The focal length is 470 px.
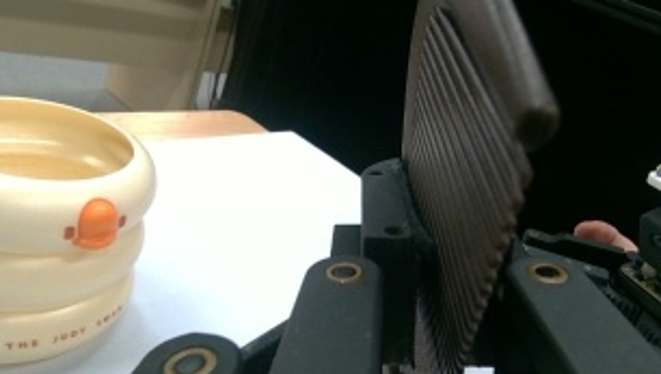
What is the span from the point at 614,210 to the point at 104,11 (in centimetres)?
157.3

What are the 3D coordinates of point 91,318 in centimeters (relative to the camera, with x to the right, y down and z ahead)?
(-11.7, 6.5, 24.0)

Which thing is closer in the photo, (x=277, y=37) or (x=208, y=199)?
(x=208, y=199)

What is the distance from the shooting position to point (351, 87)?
1.39 metres

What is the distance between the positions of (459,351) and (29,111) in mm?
256

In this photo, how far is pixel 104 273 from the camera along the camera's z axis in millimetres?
232

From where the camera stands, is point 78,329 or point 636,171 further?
point 636,171

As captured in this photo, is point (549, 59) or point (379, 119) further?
point (379, 119)

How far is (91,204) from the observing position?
20.4 centimetres

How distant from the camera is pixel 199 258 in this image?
348 millimetres

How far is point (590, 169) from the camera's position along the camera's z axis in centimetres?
103.2

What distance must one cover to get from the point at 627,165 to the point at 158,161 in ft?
3.21

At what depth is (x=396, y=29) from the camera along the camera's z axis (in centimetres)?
126.6

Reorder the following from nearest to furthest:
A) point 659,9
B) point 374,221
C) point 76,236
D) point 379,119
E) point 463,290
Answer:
point 463,290
point 374,221
point 76,236
point 659,9
point 379,119

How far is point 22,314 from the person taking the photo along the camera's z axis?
8.63 inches

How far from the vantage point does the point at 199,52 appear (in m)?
1.86

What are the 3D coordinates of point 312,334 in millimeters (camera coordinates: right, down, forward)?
(-2, 20, 63)

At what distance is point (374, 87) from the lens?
52.65 inches

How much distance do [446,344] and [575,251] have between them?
0.679ft

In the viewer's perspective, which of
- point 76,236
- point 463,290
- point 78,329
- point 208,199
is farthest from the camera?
point 208,199

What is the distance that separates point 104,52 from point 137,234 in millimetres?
1575

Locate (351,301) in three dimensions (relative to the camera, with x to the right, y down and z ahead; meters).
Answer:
(0.003, 0.017, 0.070)

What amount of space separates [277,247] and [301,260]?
23 millimetres
